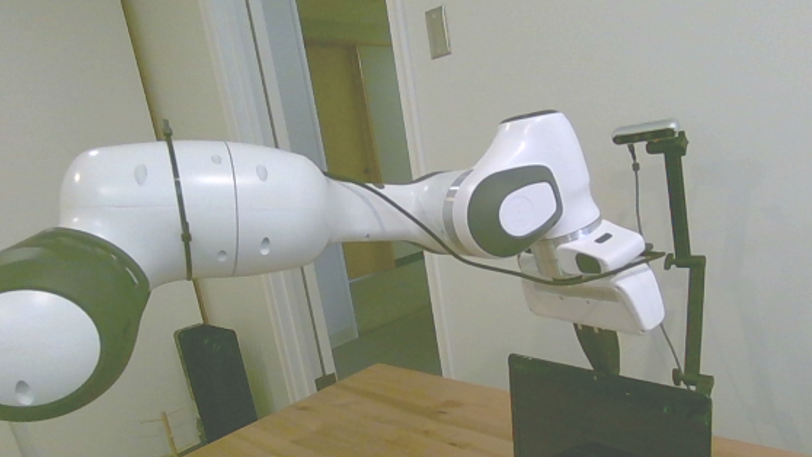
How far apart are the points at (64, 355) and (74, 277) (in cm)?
4.7
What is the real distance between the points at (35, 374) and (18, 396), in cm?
1.7
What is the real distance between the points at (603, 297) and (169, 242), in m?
0.431
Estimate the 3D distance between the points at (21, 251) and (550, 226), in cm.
43.3
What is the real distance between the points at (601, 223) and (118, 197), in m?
0.458
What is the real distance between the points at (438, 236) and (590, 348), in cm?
24.4
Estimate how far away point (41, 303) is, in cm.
33.2
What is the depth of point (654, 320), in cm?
61.1
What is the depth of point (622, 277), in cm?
59.7
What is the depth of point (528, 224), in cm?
56.8
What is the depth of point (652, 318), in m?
0.609
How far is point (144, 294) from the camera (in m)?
0.389
